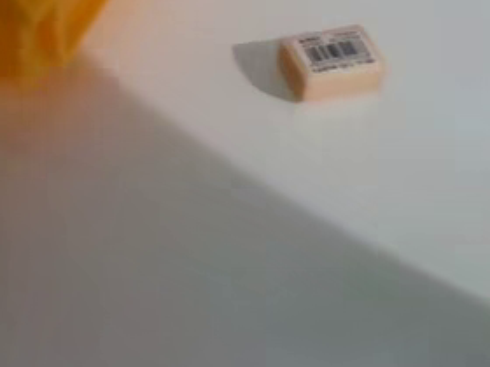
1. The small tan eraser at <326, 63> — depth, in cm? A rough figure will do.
36 centimeters
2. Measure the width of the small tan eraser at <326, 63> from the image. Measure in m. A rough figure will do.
0.02 meters
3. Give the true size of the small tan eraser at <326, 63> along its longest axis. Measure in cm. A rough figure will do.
3 centimeters
